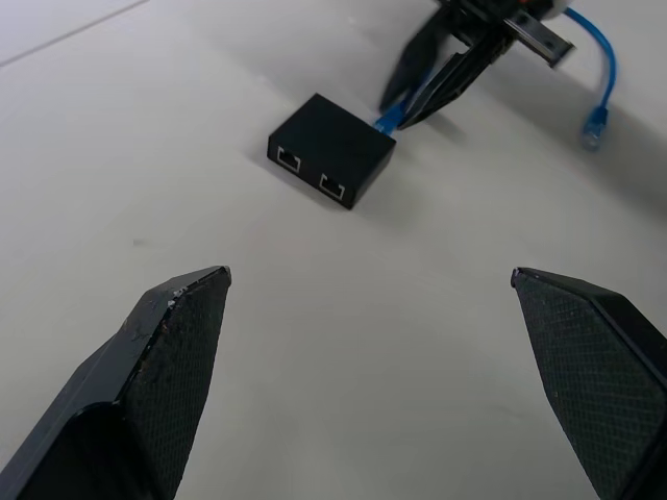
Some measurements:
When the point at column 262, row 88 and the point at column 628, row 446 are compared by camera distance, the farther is the point at column 262, row 88.
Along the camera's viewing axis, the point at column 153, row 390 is 6.3 cm out.
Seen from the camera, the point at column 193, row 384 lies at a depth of 7.7 cm.
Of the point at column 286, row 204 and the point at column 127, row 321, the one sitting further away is the point at column 286, row 204.
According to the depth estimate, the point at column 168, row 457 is 6.7 cm from the camera.
